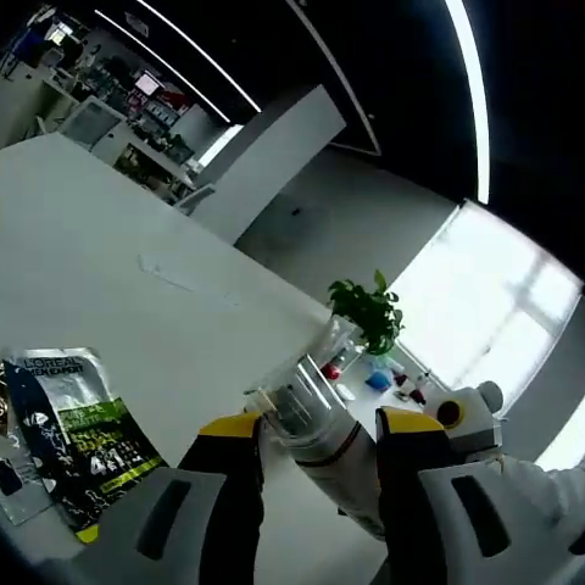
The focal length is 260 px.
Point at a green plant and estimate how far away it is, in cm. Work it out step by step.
Location: (368, 311)
Edge pixels: (360, 284), (378, 355)
Size in the image = sqrt((378 - 360)^2 + (355 - 284)^2) = 73 px
True size ≈ 32.8 cm
Distance from the camera = focal length * true size / size in the image = 260 * 32.8 / 73 = 116.8 cm
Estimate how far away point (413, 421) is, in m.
0.085
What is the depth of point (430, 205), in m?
2.799
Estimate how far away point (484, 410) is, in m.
0.180
